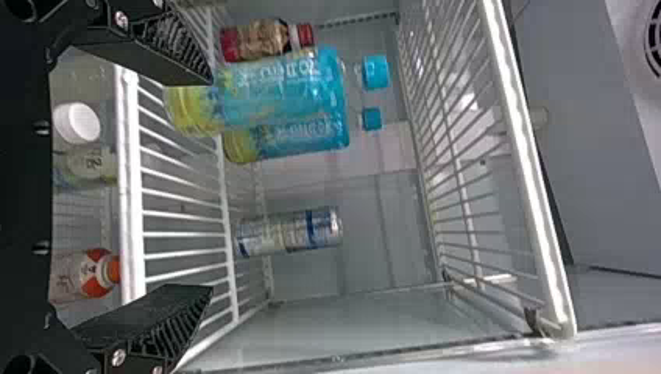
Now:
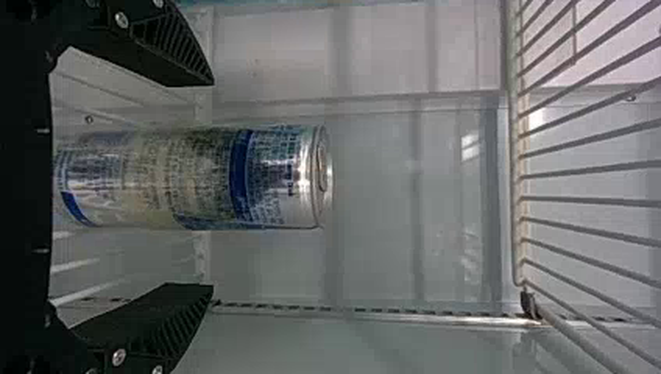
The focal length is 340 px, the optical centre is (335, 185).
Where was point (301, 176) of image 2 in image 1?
[333, 224]
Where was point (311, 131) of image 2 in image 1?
[334, 207]
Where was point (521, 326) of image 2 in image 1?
[442, 286]
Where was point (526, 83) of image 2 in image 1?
[427, 163]
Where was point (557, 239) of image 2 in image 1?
[457, 240]
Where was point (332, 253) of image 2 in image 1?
[341, 265]
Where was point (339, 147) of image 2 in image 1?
[337, 206]
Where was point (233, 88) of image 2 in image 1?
[275, 181]
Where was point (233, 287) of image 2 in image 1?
[287, 293]
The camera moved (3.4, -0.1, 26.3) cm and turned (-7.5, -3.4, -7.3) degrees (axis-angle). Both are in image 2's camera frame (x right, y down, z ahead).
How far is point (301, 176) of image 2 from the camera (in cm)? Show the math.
In image 1: (333, 224)
Lens distortion: small
Corrected for the turn = (333, 224) rotated by (7.5, 3.4, 7.3) degrees = (351, 180)
Parallax in x = 351 - 301 = 50 px
Pixels from centre = 351 - 335 = 16 px
Depth = (focal length * move right - pixels from centre * move ahead) / parallax = (340 * 3.4 - 16 * 26.3) / 50 = (1156 - 420.8) / 50 = 735.2 / 50 = 14.7 cm
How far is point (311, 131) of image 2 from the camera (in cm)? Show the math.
In image 1: (334, 207)
Lens distortion: small
Corrected for the turn = (334, 207) rotated by (7.5, 3.4, 7.3) degrees = (354, 164)
Parallax in x = 354 - 311 = 43 px
Pixels from centre = 354 - 335 = 19 px
Depth = (focal length * move right - pixels from centre * move ahead) / parallax = (340 * 3.4 - 19 * 26.3) / 43 = (1156 - 499.7) / 43 = 656.3 / 43 = 15.3 cm
